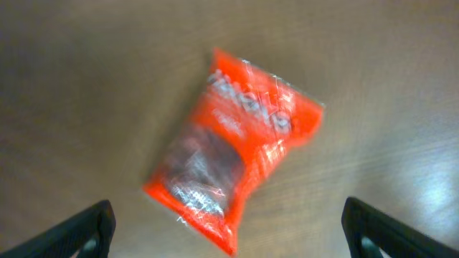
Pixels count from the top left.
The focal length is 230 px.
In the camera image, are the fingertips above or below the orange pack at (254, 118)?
Below.

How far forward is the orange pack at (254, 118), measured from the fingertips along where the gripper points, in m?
0.131 m.

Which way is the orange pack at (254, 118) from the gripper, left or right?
Right.

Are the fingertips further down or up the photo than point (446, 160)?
Down.

